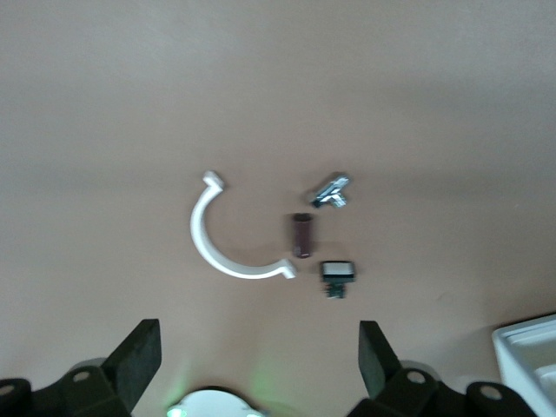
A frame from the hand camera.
Query: What's the depth of pixel (392,129) in this frame?
(A) 0.954 metres (B) 0.437 metres
Result: (B)
Query: Which is farther from the spot the photo was taken from, the clip near (207,247) or pixel (342,78)?
(A) pixel (342,78) (B) the clip near (207,247)
Result: (B)
Query: How far is pixel (370,102) from me, looking through this camera?
(A) 0.218 metres (B) 0.425 metres
Result: (B)
